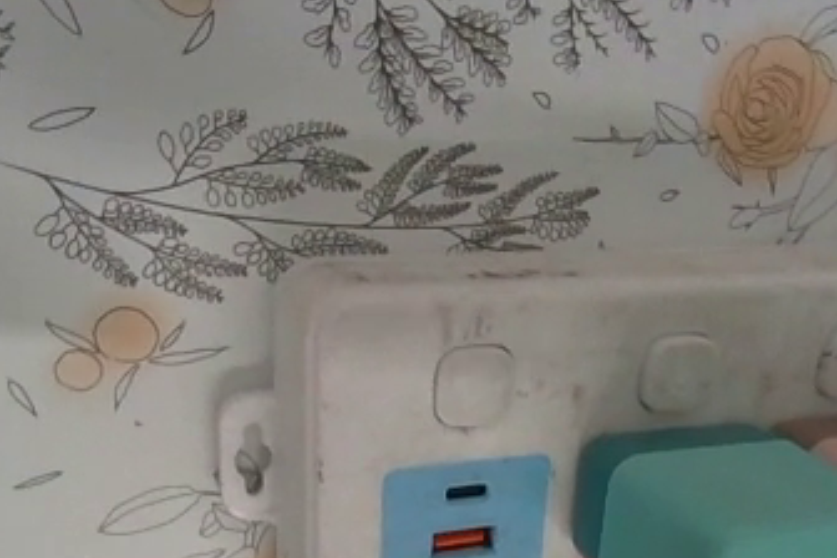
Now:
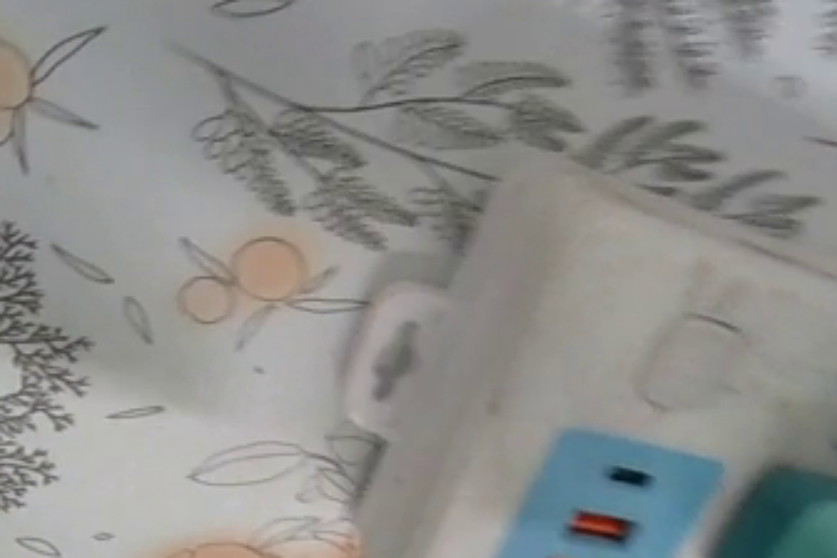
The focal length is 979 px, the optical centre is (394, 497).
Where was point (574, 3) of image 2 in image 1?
[336, 65]
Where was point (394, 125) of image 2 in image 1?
[206, 194]
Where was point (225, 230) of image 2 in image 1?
[80, 307]
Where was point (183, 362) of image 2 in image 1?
[69, 428]
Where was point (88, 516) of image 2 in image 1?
out of view
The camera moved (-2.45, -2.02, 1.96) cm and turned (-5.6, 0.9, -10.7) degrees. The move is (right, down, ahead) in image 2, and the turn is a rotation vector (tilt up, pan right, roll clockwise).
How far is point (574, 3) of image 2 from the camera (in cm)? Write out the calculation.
Match in image 1: (336, 65)
Lens distortion: small
Without the rotation = (336, 65) rotated by (5.6, -0.9, 10.7) degrees = (412, -60)
Parallax in x = 412 - 574 = -162 px
Pixels from centre = 412 - 394 = 18 px
Depth = (focal length · move right - pixels from centre · move ahead) / parallax = (979 · (-2.45) - 18 · 1.96) / (-162) = (-2398.55 - 35.28) / (-162) = -2433.83 / (-162) = 15.0 cm
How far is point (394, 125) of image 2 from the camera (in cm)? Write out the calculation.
Match in image 1: (206, 194)
Lens distortion: small
Without the rotation = (206, 194) rotated by (5.6, -0.9, 10.7) degrees = (254, 52)
Parallax in x = 254 - 394 = -140 px
Pixels from centre = 254 - 394 = -140 px
Depth = (focal length · move right - pixels from centre · move ahead) / parallax = (979 · (-2.45) - (-140) · 1.96) / (-140) = (-2398.55 - (-274.4)) / (-140) = -2124.15 / (-140) = 15.2 cm
